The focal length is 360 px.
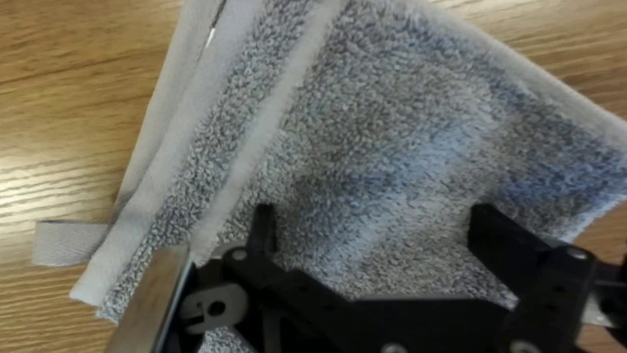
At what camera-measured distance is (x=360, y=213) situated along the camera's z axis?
159 mm

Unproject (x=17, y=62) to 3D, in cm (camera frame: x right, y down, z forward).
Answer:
(-12.9, -5.0, 15.6)

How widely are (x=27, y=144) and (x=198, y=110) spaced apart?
84 mm

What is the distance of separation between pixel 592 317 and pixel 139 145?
0.183m

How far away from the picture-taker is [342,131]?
151mm

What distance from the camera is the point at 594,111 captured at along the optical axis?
5.62 inches

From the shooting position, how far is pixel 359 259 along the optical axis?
0.165 m

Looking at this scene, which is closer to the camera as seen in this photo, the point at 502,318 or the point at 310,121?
the point at 502,318

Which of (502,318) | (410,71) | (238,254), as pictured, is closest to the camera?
(502,318)

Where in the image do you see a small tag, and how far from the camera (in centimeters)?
(70, 242), 17.1 centimeters

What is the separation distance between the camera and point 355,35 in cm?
14.1

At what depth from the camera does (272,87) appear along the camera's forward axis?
5.84 inches

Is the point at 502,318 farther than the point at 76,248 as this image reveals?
No

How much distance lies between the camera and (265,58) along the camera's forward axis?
146mm

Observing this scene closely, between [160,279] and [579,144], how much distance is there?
0.163m

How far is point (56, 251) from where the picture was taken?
6.80 inches

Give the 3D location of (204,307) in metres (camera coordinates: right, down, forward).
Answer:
(-0.033, 0.038, 0.107)
